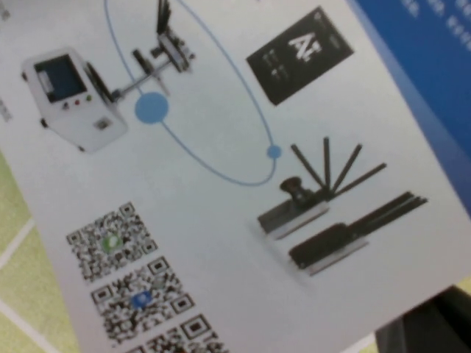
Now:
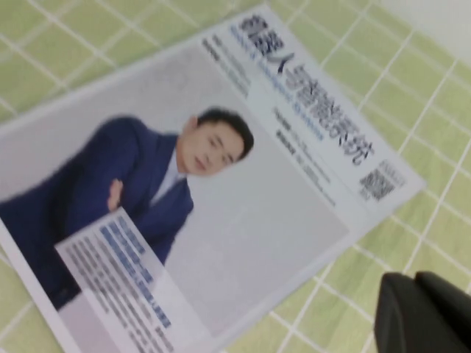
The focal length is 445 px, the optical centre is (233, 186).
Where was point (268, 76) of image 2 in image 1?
out of view
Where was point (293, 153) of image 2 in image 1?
out of view
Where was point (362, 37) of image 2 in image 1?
out of view
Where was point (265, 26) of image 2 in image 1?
out of view
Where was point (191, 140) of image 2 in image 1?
out of view
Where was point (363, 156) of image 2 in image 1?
out of view
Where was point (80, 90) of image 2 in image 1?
out of view
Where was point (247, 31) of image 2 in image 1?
out of view
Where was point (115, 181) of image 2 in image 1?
out of view
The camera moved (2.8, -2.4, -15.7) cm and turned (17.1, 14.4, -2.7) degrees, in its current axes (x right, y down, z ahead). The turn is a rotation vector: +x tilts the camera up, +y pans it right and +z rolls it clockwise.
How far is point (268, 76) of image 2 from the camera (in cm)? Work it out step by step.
In image 1: out of view, so can't triangulate
Estimated depth ≈ 37.8 cm
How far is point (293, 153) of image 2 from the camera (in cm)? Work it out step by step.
In image 1: out of view, so can't triangulate
Estimated depth ≈ 35.4 cm
